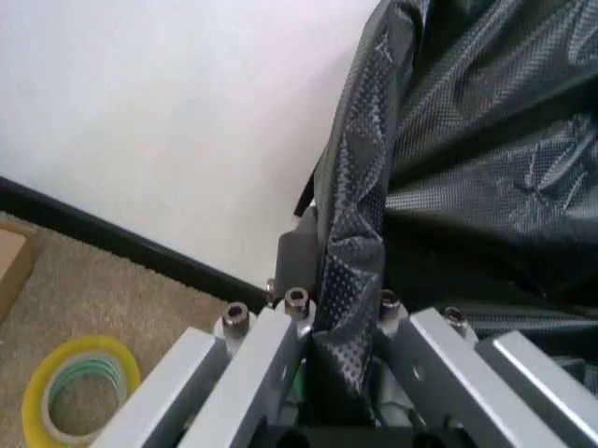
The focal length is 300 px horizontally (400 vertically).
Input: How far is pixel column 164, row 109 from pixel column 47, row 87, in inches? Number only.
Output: 5.6
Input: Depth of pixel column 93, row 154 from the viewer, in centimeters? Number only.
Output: 42.8
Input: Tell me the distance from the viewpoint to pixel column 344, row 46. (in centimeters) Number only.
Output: 36.0
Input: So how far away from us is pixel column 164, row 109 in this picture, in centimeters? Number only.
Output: 39.6
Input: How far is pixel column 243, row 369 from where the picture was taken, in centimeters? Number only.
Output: 7.1
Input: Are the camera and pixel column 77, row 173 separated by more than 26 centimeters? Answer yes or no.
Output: yes
